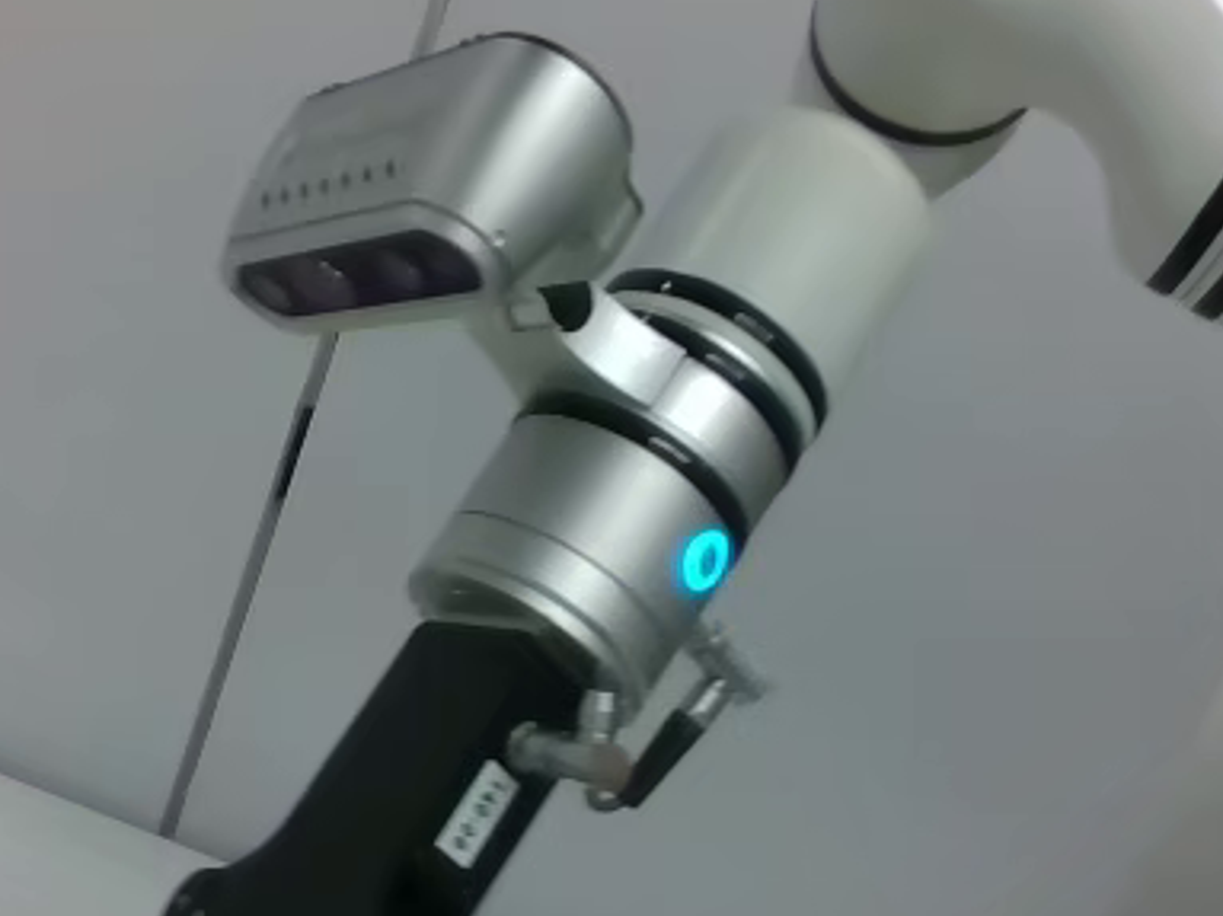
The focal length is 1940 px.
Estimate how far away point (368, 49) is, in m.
0.78
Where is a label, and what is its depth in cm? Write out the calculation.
Pixel: (461, 840)
Opposite edges: (451, 857), (505, 770)
Apparent size = √((505 - 451)² + (857 - 770)²) = 102 px
Real size ≈ 2.3 cm
Distance = focal length · real size / apparent size = 1940 · 2.3 / 102 = 43.7 cm
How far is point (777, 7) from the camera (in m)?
0.75
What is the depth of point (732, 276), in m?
0.45
